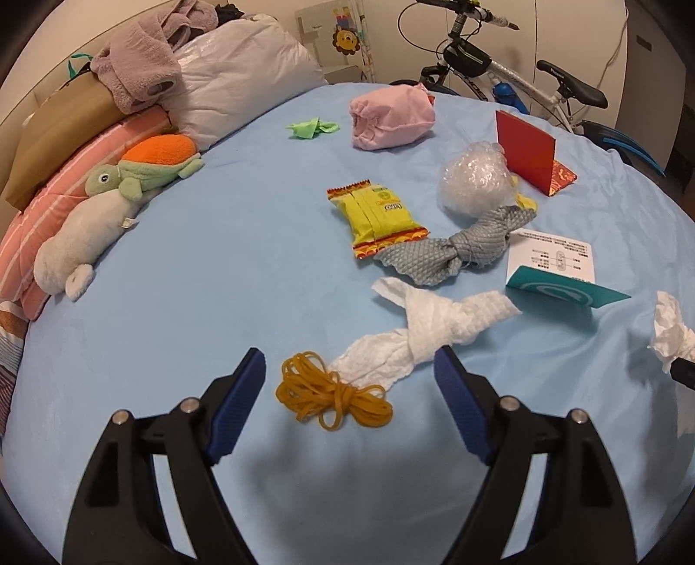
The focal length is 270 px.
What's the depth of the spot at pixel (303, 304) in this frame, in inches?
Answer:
about 8.2 in
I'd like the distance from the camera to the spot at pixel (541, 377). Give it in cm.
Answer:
about 13.9 cm
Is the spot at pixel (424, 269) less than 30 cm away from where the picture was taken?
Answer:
yes
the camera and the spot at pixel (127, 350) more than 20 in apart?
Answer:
no
